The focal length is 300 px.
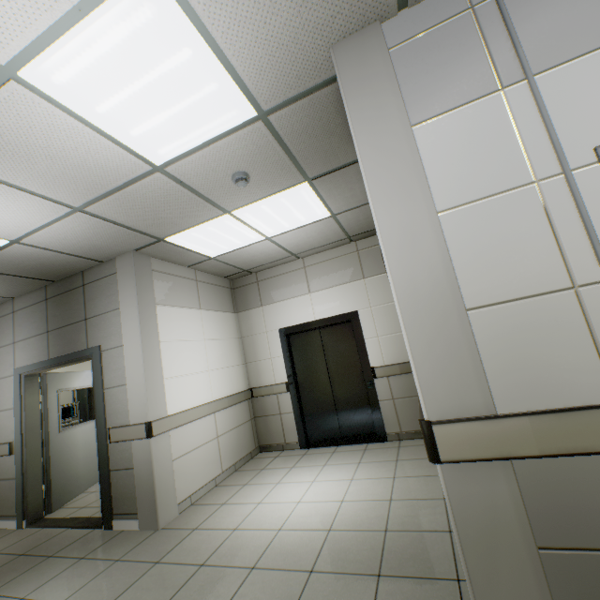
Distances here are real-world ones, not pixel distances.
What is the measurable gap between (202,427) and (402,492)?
2.75 m

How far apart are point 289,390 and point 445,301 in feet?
14.2

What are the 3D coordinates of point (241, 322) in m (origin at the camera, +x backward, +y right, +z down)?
(-5.89, -1.15, 0.43)

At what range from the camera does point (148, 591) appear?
7.73 ft

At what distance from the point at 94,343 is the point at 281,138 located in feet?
11.7

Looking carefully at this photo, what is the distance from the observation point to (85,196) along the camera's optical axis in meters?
2.67

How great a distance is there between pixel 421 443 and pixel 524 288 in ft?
12.2

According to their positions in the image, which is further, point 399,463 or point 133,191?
point 399,463

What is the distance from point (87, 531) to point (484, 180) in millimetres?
5300

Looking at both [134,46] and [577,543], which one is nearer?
[577,543]

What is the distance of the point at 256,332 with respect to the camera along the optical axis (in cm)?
575

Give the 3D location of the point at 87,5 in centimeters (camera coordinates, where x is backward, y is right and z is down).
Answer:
(-139, -98, -136)

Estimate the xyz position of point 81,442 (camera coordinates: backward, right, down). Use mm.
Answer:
(-5230, -3817, 2493)

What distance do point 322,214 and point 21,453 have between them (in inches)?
213

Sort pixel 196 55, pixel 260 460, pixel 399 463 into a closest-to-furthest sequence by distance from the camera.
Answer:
pixel 196 55 → pixel 399 463 → pixel 260 460

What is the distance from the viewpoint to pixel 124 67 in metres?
1.67

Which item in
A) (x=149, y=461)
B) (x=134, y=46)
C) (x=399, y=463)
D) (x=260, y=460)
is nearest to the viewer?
(x=134, y=46)

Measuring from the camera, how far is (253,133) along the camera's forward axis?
7.65 ft

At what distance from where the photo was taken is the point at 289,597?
2016 mm

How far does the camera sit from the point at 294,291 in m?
5.54

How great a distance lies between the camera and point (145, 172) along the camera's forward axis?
2.52 metres

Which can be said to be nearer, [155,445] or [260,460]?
[155,445]

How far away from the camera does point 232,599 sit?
2098 mm
